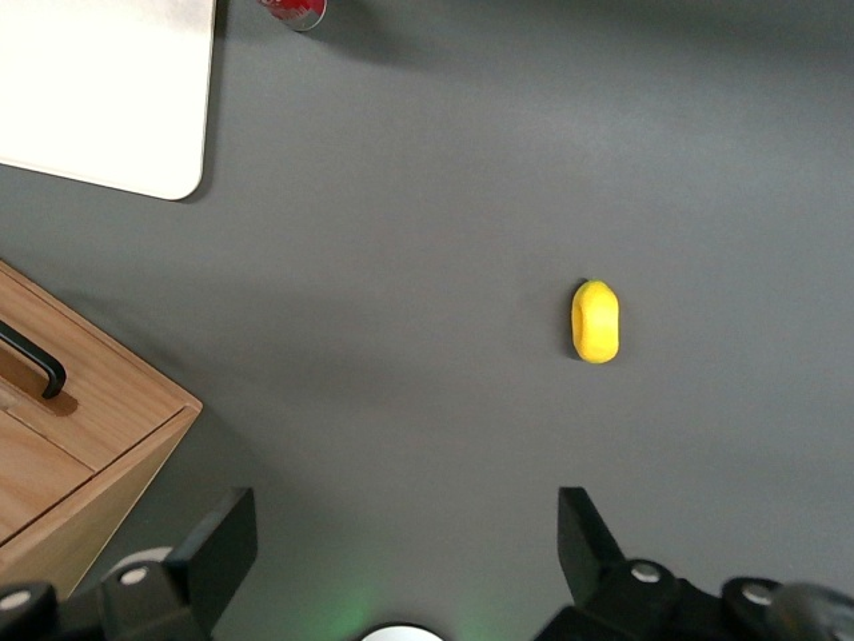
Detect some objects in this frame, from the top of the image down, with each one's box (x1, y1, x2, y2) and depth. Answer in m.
- white rectangular board: [0, 0, 215, 200]; 0.508 m
- wooden drawer cabinet: [0, 262, 201, 596]; 0.428 m
- yellow oblong object: [571, 280, 619, 365]; 0.492 m

